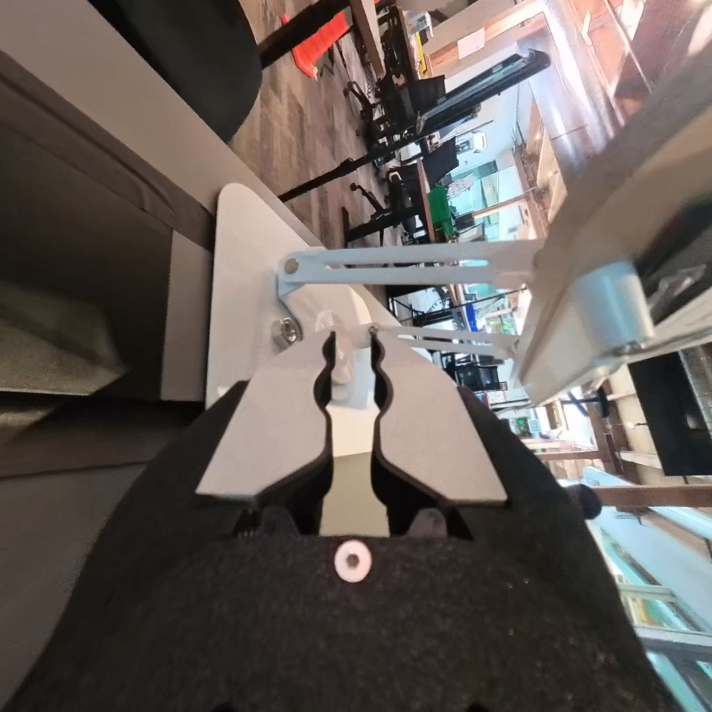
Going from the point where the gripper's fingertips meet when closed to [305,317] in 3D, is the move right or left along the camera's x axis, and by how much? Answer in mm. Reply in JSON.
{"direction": "left", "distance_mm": 35}

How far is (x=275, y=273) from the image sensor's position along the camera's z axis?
0.649 ft

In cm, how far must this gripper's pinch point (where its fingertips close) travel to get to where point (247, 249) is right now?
8.9

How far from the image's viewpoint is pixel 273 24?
2.016 meters

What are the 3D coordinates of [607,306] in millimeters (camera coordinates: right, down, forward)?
(72, -14, 85)

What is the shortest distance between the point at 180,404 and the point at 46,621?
0.222 ft

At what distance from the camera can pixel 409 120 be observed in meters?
3.466

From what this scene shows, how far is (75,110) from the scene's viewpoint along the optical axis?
0.108 m

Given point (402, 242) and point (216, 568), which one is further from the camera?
point (402, 242)

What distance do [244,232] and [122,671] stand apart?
183 mm

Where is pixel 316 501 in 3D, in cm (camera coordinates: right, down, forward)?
(-1.0, 3.7, 7.5)

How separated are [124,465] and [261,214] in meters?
0.161

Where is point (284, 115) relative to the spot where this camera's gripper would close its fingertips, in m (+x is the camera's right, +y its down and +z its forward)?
(-0.454, -1.522, 1.761)

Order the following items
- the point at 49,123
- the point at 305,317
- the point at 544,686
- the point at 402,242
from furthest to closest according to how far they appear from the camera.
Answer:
1. the point at 402,242
2. the point at 305,317
3. the point at 49,123
4. the point at 544,686

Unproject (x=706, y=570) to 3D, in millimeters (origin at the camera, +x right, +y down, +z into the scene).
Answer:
(4601, 2820, 3920)

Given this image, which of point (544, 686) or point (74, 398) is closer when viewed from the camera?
point (544, 686)

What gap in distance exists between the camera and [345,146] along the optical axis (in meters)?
2.984

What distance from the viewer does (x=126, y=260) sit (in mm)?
115

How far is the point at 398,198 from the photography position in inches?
107.49

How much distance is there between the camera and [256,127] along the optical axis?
1588 mm

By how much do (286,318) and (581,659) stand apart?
177mm

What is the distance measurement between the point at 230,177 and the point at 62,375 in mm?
144

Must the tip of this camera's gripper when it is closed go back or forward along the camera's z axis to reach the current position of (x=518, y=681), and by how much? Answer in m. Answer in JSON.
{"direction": "back", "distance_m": 0.105}

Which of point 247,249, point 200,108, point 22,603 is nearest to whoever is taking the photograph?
point 22,603

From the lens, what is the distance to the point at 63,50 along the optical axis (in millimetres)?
109

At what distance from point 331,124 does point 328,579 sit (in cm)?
342.3

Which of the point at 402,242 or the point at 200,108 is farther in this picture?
the point at 402,242
